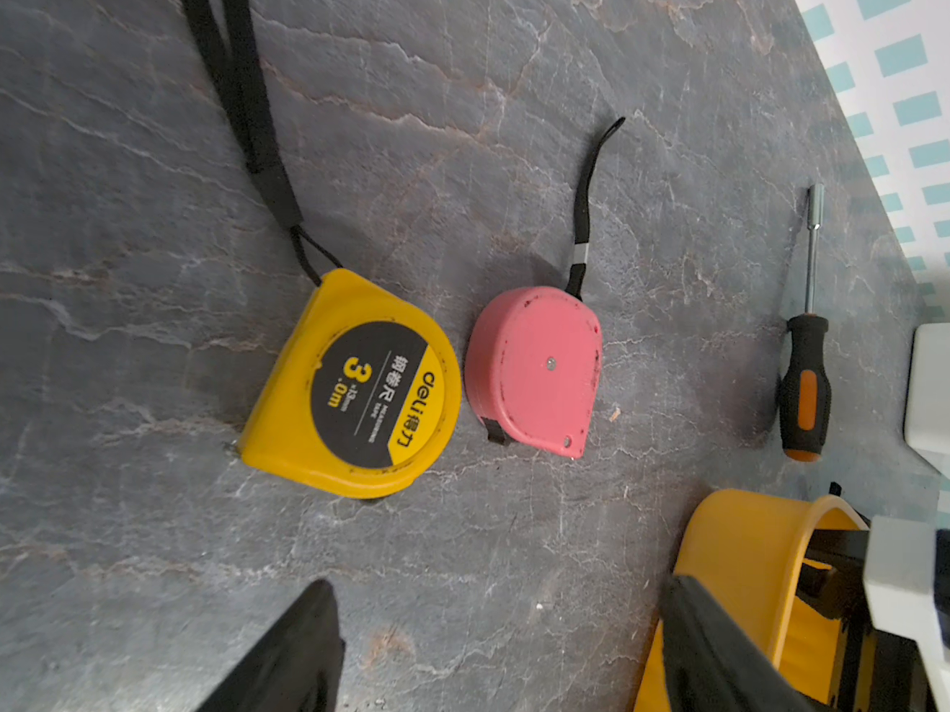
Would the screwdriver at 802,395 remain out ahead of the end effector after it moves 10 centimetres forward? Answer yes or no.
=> yes
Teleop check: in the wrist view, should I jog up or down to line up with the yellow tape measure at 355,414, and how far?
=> up 0.9 centimetres
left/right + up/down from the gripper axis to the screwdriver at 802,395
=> right 21.1 centimetres, down 9.7 centimetres
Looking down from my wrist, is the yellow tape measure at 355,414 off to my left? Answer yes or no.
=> yes
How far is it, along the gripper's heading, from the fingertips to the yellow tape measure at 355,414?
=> ~4.9 centimetres
